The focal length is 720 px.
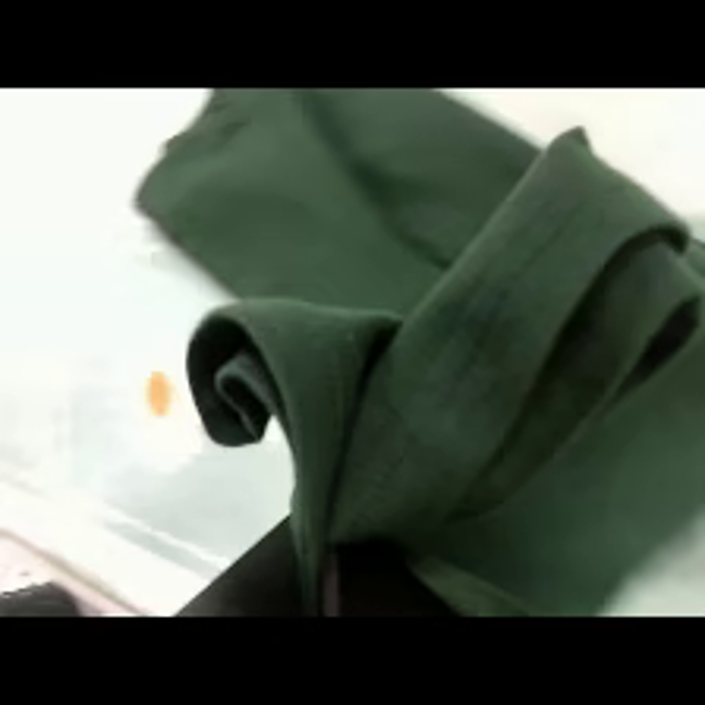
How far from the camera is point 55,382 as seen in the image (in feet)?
2.16

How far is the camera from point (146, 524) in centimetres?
59.0

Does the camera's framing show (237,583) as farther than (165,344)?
No

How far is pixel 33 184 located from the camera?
660 mm

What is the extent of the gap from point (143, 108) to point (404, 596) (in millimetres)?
519

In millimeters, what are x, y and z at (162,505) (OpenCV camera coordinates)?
(-115, 91, 577)

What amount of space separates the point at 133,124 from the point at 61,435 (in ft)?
0.92

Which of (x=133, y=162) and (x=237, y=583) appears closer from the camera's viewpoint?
(x=237, y=583)

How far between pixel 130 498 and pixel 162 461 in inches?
2.11

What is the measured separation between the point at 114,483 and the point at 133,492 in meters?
0.03

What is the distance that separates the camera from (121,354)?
0.60m

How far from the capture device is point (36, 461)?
2.240ft

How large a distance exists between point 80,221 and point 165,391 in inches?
6.96

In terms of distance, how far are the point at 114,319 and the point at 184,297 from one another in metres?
0.09

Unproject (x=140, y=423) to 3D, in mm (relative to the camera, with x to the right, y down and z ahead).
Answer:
(-135, 26, 589)

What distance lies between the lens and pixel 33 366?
26.69 inches

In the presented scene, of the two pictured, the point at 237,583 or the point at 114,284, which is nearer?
the point at 237,583

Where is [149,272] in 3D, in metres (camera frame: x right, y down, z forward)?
(-0.123, -0.094, 0.566)

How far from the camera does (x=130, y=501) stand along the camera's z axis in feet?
1.97

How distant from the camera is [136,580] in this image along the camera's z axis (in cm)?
59.6

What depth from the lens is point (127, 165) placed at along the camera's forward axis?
57.7 cm
